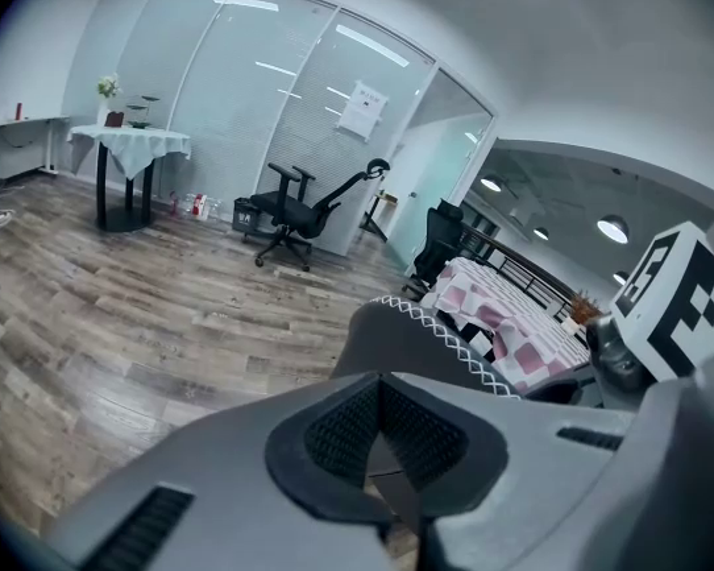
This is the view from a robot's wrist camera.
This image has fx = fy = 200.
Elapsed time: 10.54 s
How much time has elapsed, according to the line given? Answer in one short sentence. The elapsed time is 10.54 s.
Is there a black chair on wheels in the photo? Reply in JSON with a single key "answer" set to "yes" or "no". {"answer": "yes"}
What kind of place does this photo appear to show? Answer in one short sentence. It appears to be an indoor office space.
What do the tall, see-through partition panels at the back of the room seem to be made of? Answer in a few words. Frosted or clear glass
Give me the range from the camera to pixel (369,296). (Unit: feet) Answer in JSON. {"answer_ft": 5.9}
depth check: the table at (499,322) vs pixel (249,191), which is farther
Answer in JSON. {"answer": "pixel (249,191)"}
